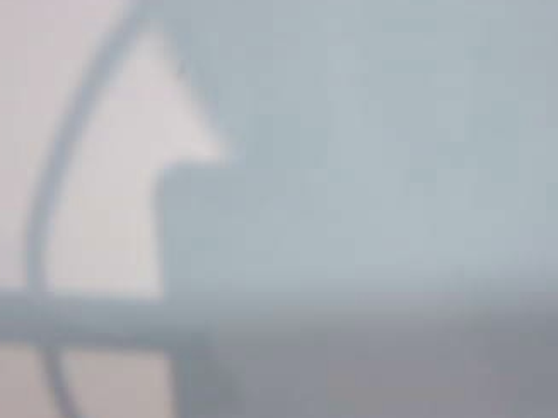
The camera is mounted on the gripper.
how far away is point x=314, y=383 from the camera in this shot That's 14.3 centimeters.
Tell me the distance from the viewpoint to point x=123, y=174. It's about 14.0 centimeters away.
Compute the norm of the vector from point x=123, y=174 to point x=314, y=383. Just about 5.0 centimeters.
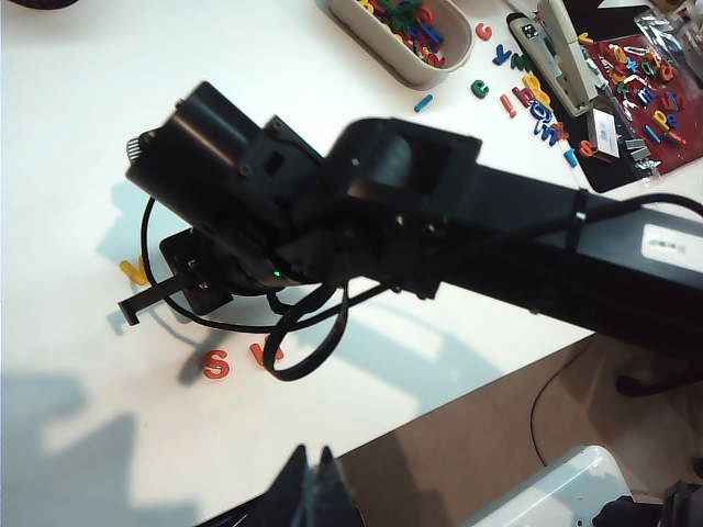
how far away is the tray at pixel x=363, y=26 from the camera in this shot That's 56.8 centimeters.
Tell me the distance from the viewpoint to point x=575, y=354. It's about 151.8 centimeters away.
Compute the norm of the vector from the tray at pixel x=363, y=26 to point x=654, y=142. Just about 47.6 centimeters.
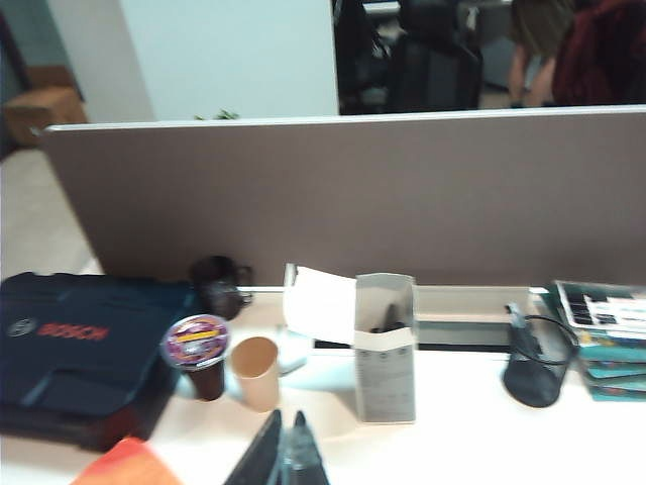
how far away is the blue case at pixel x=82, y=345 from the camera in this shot That's 70.0 centimeters.
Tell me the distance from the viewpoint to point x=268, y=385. It's about 65.5 centimeters away.
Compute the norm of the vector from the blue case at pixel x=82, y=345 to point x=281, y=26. Just about 147.6 centimeters.
